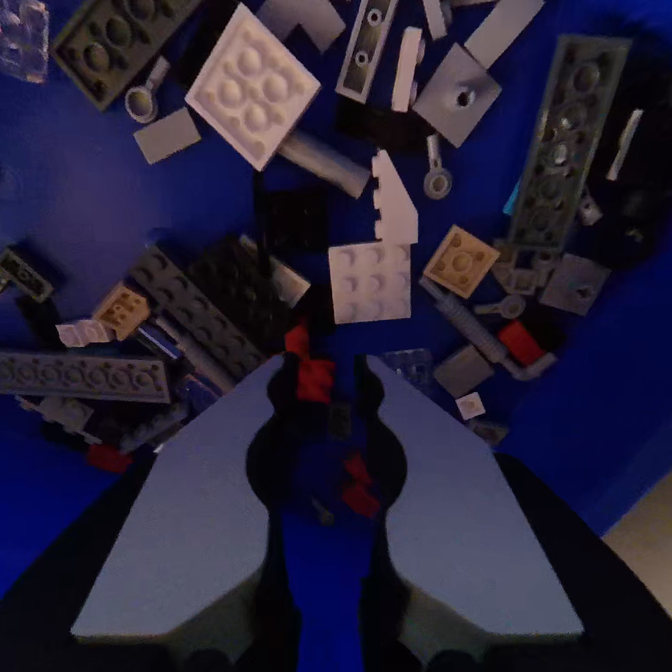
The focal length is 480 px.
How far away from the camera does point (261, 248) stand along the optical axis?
0.453ft

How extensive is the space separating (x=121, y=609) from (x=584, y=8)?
156 millimetres

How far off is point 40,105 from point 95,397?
0.274 ft

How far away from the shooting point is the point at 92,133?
0.136 m

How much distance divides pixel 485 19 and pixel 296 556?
172 mm

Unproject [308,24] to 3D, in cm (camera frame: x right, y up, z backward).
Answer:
(-0.7, 7.0, -12.4)

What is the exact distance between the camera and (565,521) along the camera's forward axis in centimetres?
7.6

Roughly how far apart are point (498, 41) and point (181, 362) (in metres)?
0.124

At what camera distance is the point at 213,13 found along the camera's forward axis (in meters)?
0.124

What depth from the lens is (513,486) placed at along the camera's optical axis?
0.276 ft

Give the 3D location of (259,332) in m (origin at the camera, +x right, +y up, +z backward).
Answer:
(-0.024, -0.001, -0.154)

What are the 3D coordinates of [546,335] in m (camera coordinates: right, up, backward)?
(0.068, -0.002, -0.158)

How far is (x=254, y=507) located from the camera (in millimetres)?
79

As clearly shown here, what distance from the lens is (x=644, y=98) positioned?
12.9 centimetres

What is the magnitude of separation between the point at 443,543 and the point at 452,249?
94mm

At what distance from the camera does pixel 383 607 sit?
6.9 cm

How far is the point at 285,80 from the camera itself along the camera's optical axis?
123 millimetres
